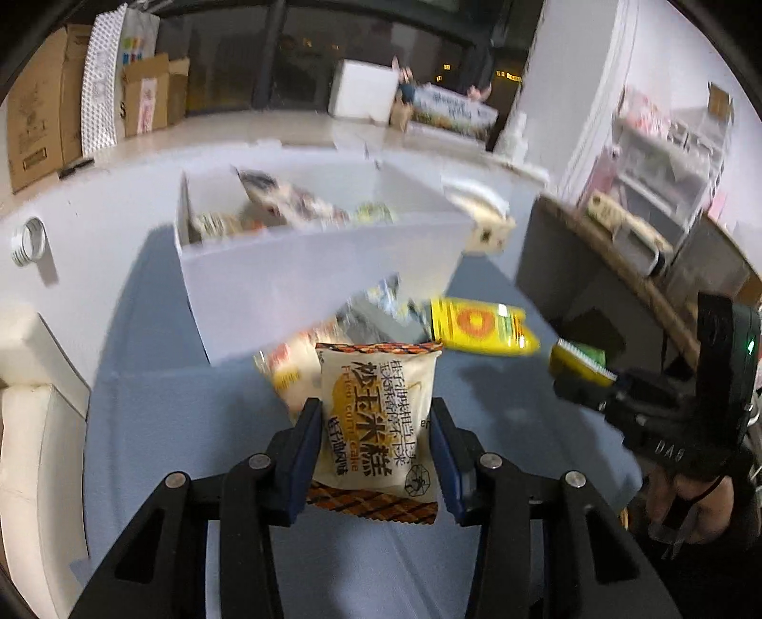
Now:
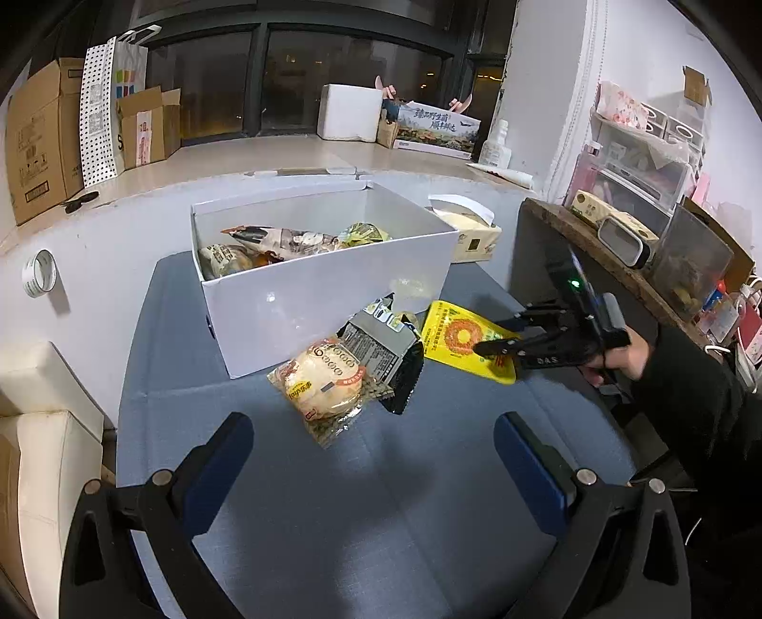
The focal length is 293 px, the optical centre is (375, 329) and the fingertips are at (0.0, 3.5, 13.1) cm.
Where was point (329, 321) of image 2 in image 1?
[327, 303]
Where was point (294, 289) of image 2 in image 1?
[288, 268]
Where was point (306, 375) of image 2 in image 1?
[296, 364]
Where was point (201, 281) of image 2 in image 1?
[180, 257]
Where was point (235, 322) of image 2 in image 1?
[217, 300]
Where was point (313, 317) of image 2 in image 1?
[309, 299]
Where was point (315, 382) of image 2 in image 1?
[306, 372]
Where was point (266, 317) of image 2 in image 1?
[255, 296]
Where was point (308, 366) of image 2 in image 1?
[300, 353]
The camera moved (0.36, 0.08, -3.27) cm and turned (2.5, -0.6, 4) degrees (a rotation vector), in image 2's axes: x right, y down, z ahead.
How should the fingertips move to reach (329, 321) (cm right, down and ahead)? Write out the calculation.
Match in image 1: (327, 303)
Lens distortion: small
Corrected for the turn = (327, 303) rotated by (-2.5, 0.6, -4) degrees = (329, 319)
Disparity in y = 319 - 321 = -2 px, too small to triangulate
Estimated depth ~ 29.7 cm
Right of the camera = (x - centre x) * depth / focal length = (329 - 375) * 29.7 / 293 = -4.7 cm
Down from the camera = (y - centre y) * depth / focal length = (321 - 329) * 29.7 / 293 = -0.8 cm
Offset = (right, down, depth) - fingertips = (-4.7, -0.8, 29.7) - (0.0, 3.5, 13.1) = (-4.7, -4.3, 16.6) cm
Is that point where the fingertips would close? no
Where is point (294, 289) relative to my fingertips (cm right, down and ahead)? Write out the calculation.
Match in image 1: (288, 268)
Lens distortion: small
Corrected for the turn = (288, 268) rotated by (-2.5, 0.6, -4) degrees = (288, 287)
Disparity in x = 288 - 294 = -6 px, too small to triangulate
Estimated depth ~ 24.4 cm
Right of the camera ~ -7.0 cm
Down from the camera ~ -3.5 cm
Offset = (right, down, depth) - fingertips = (-7.0, -3.5, 24.4) - (0.0, 3.5, 13.1) = (-7.0, -7.0, 11.3) cm
Is that point where the fingertips would close? no
